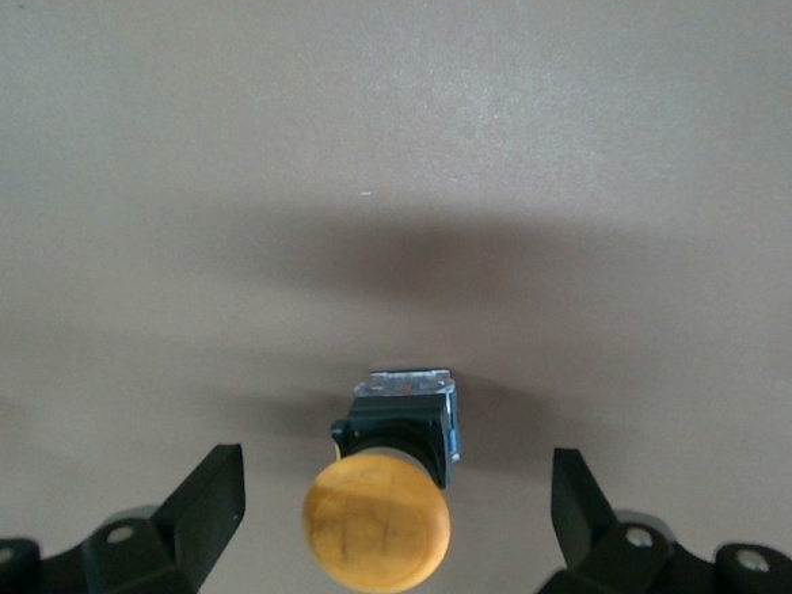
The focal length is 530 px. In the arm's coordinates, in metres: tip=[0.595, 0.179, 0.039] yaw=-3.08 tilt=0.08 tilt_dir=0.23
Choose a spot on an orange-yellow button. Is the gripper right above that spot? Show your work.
Orange-yellow button: at (376, 526)
Spot straight below the gripper: (402, 461)
Offset right in the picture ≈ -0.002 m
Offset up in the picture ≈ 0.001 m
Picture right, in the arm's axes = (cos(yaw), sin(yaw)) = (cos(-3.08), sin(-3.08)) = (-0.998, -0.062)
Picture up, in the arm's axes = (-sin(yaw), cos(yaw)) = (0.062, -0.998)
Move = offset right * picture right + offset up * picture up = -0.002 * (-0.998, -0.062) + 0.001 * (0.062, -0.998) = (0.002, -0.001) m
Goal = tip + move = (0.595, 0.179) + (0.002, -0.001) = (0.597, 0.178) m
Length of the move = sqrt(0.002^2 + (-0.001)^2) = 0.002 m
Lined up (within 0.02 m)? 0.002 < 0.02, so yes
